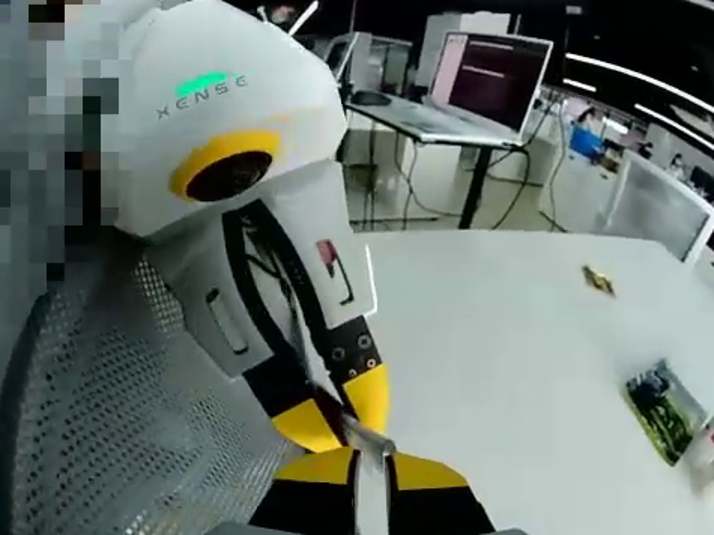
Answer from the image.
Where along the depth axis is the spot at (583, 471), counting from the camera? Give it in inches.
6.5 in

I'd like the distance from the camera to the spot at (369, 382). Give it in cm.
12.4 cm

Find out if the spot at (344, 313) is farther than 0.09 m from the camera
Yes

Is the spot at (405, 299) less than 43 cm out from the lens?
Yes

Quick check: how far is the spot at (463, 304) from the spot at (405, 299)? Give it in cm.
6.5 cm

